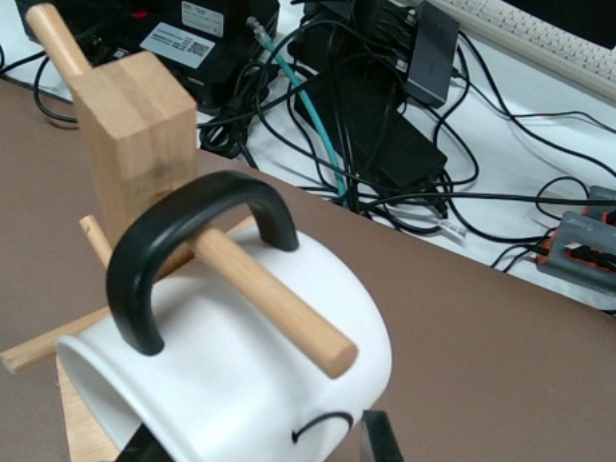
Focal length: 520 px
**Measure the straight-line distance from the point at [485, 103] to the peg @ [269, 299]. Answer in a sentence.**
I'd say 0.674m.

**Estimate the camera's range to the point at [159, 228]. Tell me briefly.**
Somewhere near 0.122m.

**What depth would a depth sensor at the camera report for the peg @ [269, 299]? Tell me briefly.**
0.123m from the camera.

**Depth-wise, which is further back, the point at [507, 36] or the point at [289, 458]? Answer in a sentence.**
The point at [507, 36] lies farther out.

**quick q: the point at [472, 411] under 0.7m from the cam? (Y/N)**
Y

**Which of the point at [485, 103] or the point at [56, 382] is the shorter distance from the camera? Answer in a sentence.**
The point at [56, 382] is nearer.

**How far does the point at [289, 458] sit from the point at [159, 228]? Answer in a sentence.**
It's about 0.075m.

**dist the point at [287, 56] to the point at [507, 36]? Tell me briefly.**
Approximately 0.333m.

